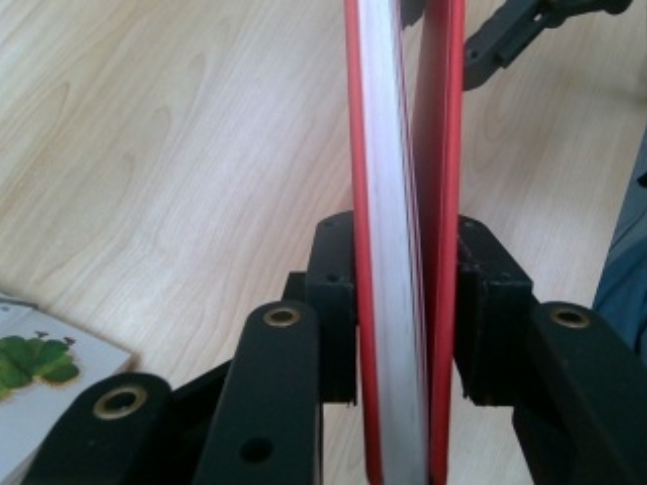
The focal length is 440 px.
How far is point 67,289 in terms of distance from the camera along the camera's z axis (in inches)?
10.97

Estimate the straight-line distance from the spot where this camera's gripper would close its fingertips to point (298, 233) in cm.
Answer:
19.9

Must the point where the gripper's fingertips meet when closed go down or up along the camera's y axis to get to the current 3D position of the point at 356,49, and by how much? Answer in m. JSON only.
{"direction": "up", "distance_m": 0.039}

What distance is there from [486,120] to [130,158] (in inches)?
10.64

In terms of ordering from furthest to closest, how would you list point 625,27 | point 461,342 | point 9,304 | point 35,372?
point 625,27 > point 9,304 > point 35,372 > point 461,342

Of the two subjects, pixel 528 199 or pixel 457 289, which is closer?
pixel 457 289

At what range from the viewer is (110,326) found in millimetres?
277

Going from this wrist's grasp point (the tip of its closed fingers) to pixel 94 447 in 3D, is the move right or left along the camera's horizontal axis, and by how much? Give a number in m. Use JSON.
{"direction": "left", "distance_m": 0.045}

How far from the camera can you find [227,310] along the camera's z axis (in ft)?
0.948

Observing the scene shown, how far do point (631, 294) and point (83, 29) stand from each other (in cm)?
45.3

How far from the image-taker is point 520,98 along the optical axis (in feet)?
1.178

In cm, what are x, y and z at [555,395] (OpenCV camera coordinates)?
(3.3, 2.1, 5.9)

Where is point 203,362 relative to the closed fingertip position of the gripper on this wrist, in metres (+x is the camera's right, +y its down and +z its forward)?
(-0.093, 0.069, 0.168)

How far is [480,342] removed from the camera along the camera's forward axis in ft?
0.254

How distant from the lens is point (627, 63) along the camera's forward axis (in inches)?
15.13

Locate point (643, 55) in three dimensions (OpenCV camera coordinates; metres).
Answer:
(0.301, -0.176, 0.389)

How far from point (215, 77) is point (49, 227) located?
5.89 inches

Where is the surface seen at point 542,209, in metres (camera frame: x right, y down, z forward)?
(0.176, -0.027, 0.339)

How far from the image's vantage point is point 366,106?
7.4 cm

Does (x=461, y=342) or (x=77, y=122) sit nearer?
(x=461, y=342)

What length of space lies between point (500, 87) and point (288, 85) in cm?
17.8

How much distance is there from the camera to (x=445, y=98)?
0.076 metres

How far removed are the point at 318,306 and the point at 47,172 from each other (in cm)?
28.3

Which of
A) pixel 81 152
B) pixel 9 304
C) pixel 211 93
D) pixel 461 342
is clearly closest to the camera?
pixel 461 342

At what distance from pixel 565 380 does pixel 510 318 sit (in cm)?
1.9

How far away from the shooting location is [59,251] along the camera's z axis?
283 millimetres

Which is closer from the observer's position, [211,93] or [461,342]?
[461,342]
